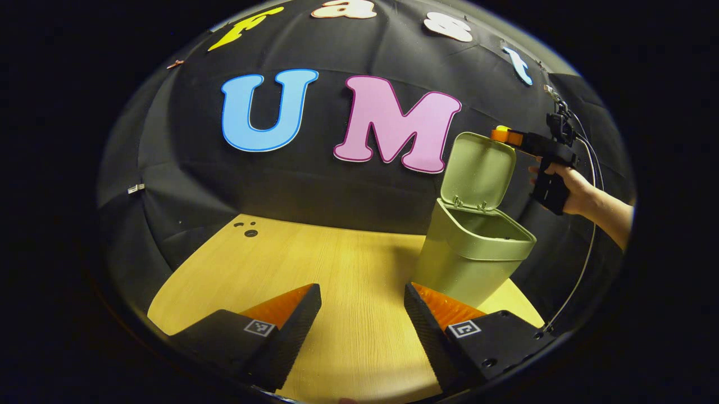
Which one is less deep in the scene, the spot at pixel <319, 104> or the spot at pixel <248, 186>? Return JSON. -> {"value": "spot at pixel <319, 104>"}
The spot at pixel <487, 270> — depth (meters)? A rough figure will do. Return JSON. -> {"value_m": 0.25}
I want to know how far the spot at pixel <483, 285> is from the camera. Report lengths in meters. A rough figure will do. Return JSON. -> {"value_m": 0.27}
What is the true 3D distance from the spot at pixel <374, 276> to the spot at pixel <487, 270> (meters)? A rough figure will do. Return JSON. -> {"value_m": 0.32}
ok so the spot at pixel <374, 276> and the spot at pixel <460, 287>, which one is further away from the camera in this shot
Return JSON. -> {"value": "spot at pixel <374, 276>"}
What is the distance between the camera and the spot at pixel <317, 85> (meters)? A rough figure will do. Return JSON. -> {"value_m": 0.37}
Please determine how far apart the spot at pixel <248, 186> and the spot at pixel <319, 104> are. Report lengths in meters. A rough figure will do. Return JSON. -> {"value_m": 0.41}
